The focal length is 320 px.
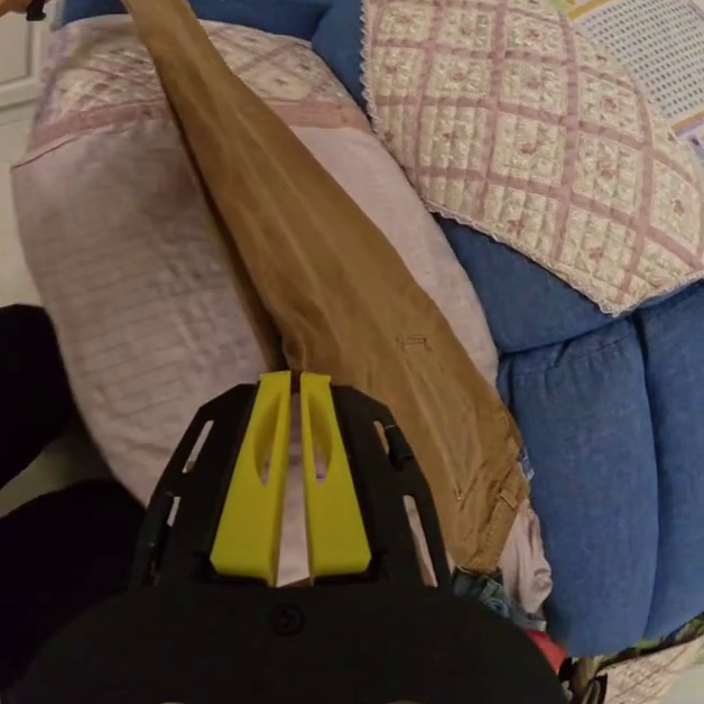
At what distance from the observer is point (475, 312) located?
121.3 centimetres

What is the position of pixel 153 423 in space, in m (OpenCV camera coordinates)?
(-0.402, 0.139, 0.547)

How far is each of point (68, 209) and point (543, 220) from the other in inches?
56.66

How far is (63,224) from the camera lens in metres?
0.54

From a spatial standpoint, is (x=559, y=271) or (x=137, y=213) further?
(x=559, y=271)

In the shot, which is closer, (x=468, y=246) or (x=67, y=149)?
(x=67, y=149)

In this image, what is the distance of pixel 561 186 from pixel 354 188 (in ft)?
2.41

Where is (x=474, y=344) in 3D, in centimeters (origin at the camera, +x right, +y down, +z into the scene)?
(46.3, -3.3, 115.8)

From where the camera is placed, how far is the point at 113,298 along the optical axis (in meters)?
0.57

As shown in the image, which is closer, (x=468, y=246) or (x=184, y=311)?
(x=184, y=311)

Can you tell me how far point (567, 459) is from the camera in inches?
42.13

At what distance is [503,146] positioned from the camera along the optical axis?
0.96m

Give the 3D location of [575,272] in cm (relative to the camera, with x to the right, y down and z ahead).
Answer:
(80.0, -29.2, 97.2)

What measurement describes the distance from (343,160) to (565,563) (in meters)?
1.99

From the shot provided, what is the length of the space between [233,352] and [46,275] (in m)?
0.50

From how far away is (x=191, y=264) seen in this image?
0.67m

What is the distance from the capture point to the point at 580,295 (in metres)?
1.01

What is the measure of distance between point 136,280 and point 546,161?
4.325ft

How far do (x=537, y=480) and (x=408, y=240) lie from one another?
109.8cm

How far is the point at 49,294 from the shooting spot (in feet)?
1.64

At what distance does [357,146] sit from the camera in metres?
1.13
